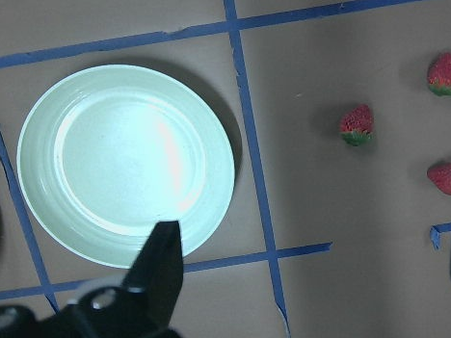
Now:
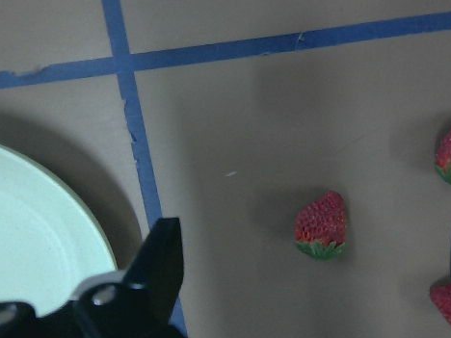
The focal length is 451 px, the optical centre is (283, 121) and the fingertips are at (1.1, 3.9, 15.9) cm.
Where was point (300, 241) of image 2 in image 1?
[344, 131]
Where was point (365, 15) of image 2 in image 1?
out of view
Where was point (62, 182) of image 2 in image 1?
[199, 98]
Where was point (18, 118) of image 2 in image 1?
[167, 61]
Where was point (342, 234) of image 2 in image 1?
[370, 127]
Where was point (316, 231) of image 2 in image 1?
[355, 124]
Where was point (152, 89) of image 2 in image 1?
[250, 41]
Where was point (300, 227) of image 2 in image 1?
[344, 124]
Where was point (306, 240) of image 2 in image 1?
[349, 130]
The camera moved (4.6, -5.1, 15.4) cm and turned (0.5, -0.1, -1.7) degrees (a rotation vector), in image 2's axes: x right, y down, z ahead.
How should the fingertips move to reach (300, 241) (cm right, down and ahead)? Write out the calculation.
Match in image 1: (344, 131)
Lens distortion: small
Corrected for the turn = (344, 131) rotated by (-0.5, 0.1, 1.7) degrees = (344, 137)
Disparity in y = 137 − 241 = -104 px
Pixels from centre = 137 − 121 = 16 px
Depth = (focal length × move down − pixels from centre × move ahead) ÷ disparity = (451 × (-5.1) − 16 × 15.4) ÷ (-104) = (-2300.1 − 246.4) ÷ (-104) = -2546.5 ÷ (-104) = 24.5 cm
Right of the camera = (x − centre x) × depth ÷ focal length = (300 − 283) × 24.5 ÷ 451 = 0.9 cm
Down from the camera = (y − centre y) × depth ÷ focal length = (241 − 121) × 24.5 ÷ 451 = 6.5 cm
Offset = (right, down, depth) − fingertips = (0.9, 6.5, 24.5) − (1.1, 3.9, 15.9) = (-0.2, 2.6, 8.6) cm
Between the fingers? no
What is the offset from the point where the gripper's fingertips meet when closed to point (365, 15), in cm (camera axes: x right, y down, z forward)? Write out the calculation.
Match in image 1: out of view, so can't triangulate
Depth ≈ 24.5 cm
Right of the camera = (x − centre x) × depth ÷ focal length = (365 − 283) × 24.5 ÷ 451 = 4.5 cm
Down from the camera = (y − centre y) × depth ÷ focal length = (15 − 121) × 24.5 ÷ 451 = -5.8 cm
Offset = (right, down, depth) − fingertips = (4.5, -5.8, 24.5) − (1.1, 3.9, 15.9) = (3.4, -9.7, 8.6) cm
Between the fingers? no
